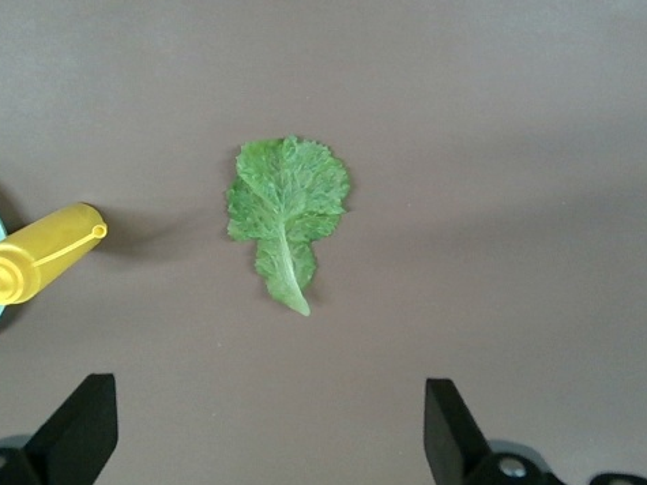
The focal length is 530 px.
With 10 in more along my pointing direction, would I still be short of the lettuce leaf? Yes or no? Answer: Yes.
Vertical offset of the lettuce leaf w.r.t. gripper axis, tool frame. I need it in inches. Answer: 0.4 up
